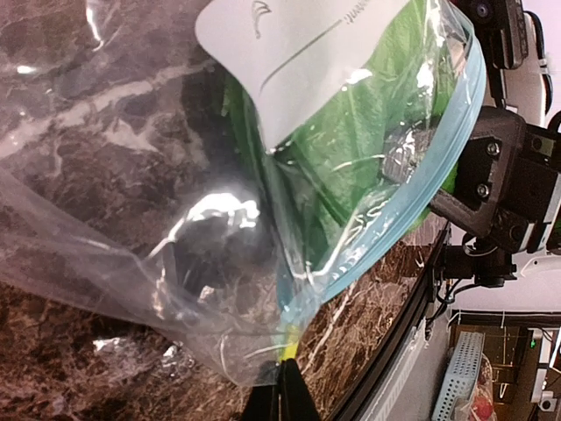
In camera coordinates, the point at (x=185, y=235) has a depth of 108 mm.
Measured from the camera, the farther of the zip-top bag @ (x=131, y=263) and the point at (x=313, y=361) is the point at (x=313, y=361).
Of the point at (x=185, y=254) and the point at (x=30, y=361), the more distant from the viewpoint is the point at (x=185, y=254).
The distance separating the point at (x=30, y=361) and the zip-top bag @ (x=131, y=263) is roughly 48 mm.
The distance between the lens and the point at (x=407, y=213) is 102 mm.
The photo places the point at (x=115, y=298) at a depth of 86 mm.
